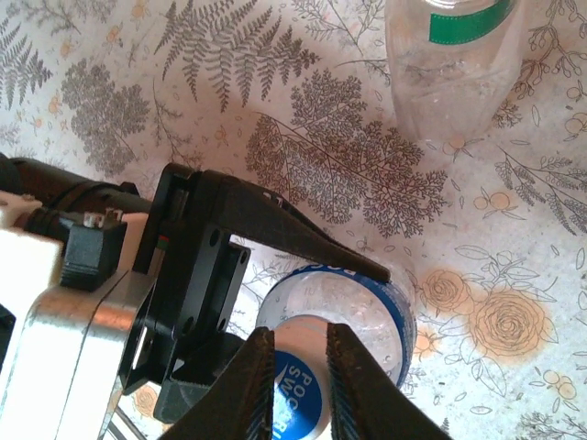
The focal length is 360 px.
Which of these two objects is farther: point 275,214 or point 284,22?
point 284,22

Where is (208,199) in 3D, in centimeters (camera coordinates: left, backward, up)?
(3.4, -14.0, 0.9)

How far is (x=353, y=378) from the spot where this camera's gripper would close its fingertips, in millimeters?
34

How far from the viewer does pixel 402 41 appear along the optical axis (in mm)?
144

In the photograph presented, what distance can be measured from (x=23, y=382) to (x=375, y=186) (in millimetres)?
215

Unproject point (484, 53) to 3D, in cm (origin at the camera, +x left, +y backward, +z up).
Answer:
(-7.4, -13.9, 6.7)

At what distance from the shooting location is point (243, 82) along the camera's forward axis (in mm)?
292

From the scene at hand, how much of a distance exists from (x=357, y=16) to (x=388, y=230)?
160 millimetres

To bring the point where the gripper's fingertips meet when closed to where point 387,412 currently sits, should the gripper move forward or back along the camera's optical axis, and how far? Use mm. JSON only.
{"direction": "back", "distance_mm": 42}

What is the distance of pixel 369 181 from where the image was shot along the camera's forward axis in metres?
0.254

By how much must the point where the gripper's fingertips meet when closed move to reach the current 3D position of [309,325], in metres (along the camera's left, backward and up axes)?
(-0.002, -0.008, 0.002)

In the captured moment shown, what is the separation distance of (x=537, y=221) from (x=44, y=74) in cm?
46.7

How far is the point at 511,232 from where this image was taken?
22.3 cm

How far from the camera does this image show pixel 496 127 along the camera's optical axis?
0.229m

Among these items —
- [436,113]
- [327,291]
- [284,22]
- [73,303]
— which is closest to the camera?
[73,303]

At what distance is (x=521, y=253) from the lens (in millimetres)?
221

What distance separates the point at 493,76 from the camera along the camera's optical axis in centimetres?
15.2

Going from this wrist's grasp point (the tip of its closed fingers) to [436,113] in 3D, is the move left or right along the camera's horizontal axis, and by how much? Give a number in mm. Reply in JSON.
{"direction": "right", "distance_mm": 69}

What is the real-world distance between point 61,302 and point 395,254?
7.74 inches

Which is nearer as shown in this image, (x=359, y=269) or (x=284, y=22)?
(x=359, y=269)

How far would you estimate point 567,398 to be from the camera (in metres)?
0.210

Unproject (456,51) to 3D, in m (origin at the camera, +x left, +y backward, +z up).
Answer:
(-0.062, -0.136, 0.066)

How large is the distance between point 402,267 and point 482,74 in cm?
13.3

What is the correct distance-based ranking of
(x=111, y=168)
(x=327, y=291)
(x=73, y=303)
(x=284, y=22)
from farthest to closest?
(x=111, y=168)
(x=284, y=22)
(x=327, y=291)
(x=73, y=303)

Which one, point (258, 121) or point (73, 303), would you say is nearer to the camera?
point (73, 303)

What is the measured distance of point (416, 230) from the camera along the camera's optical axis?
0.242 meters
